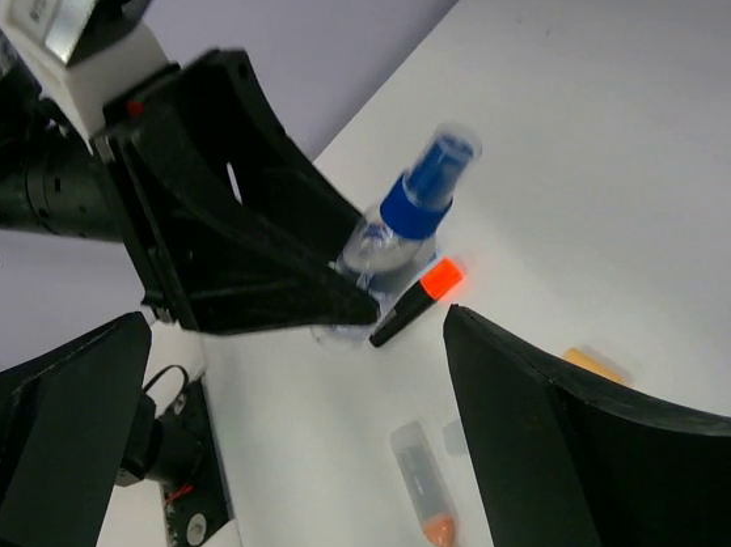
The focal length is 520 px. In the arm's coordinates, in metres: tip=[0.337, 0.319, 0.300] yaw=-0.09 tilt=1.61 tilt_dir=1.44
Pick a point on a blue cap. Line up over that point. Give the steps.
Blue cap: pixel (418, 203)
Going straight down, the gripper lands at: (606, 526)
Offset right in the picture: about 0.033 m, after correcting for the viewing angle (in raw pixels, the point is left of the landing spot)
Offset up in the picture: about 0.050 m
Picture right, in the arm's axes = (cos(yaw), sin(yaw)) = (cos(-0.09), sin(-0.09)) = (0.996, -0.090)
Picture up, in the arm's axes = (-sin(yaw), cos(yaw)) = (0.090, 0.996)
Move = offset right * picture right + offset up * picture up = 0.033 * (0.996, -0.090) + 0.050 * (0.090, 0.996) = (0.037, 0.047) m
Goal = tip + move = (0.337, 0.319) + (0.037, 0.047) = (0.374, 0.366) m
Distance to move = sqrt(0.037^2 + 0.047^2) = 0.060 m
Lined up to begin with (within 0.02 m)? 0.060 >= 0.02, so no
